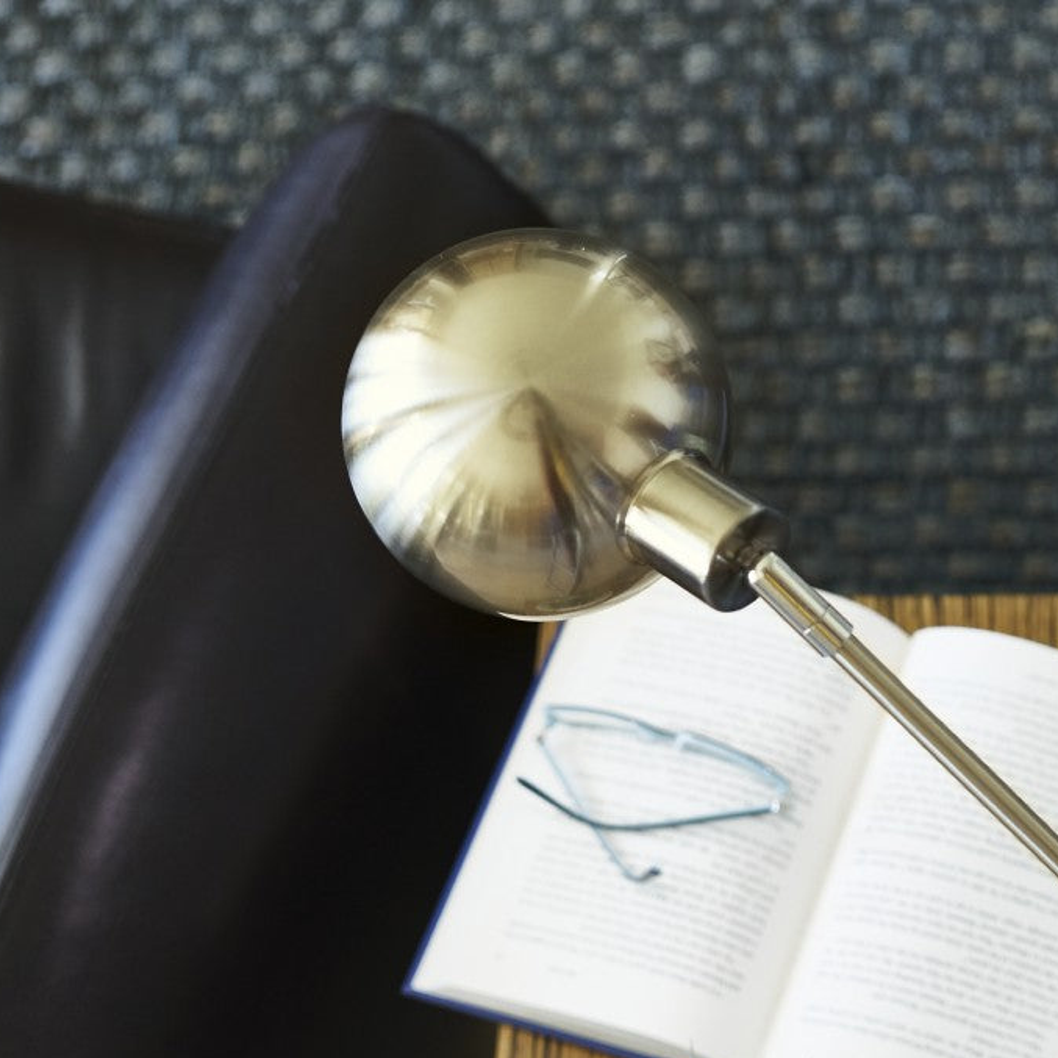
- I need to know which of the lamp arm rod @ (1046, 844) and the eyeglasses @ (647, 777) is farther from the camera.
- the eyeglasses
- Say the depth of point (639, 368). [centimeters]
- 90.1 centimeters
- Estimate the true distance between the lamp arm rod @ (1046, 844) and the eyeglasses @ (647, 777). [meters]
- 0.453 meters
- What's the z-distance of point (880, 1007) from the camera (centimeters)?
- 127.8 centimeters
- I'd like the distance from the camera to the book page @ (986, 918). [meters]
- 1.290 meters
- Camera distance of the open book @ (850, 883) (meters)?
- 1.314 meters
